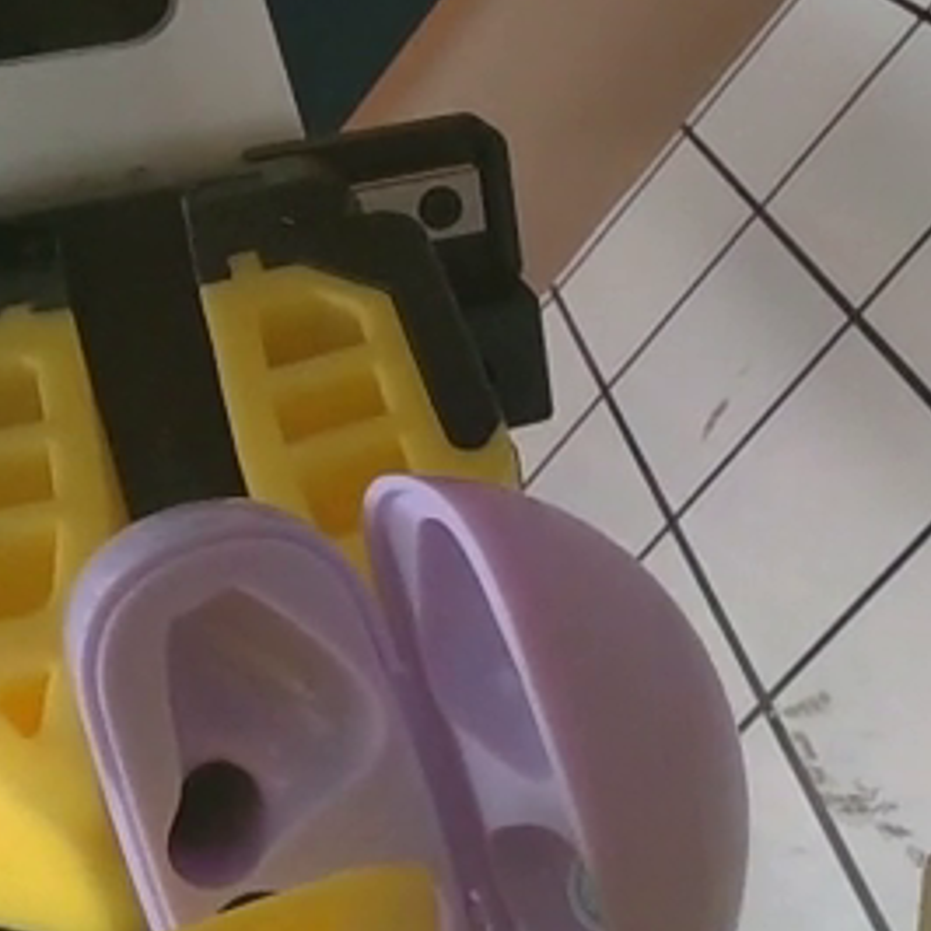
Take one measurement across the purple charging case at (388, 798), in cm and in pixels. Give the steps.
Real size ≈ 4.4 cm
Opposite edges: (109, 803), (742, 792)
Size in pixels = sqrt((742 - 109)^2 + (803 - 792)^2) = 633 px
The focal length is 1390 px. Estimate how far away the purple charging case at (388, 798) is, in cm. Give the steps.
Depth = focal length * real size / size in pixels = 1390 * 4.4 / 633 = 9.7 cm
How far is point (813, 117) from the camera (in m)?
0.572
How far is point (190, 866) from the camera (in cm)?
9.9
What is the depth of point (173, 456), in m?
0.141
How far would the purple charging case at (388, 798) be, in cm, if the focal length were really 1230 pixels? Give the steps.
Depth = focal length * real size / size in pixels = 1230 * 4.4 / 633 = 8.5 cm
